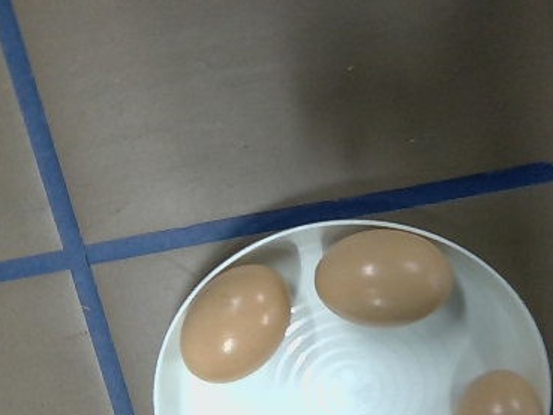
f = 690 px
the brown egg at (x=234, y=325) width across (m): 0.05
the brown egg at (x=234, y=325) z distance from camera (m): 0.29
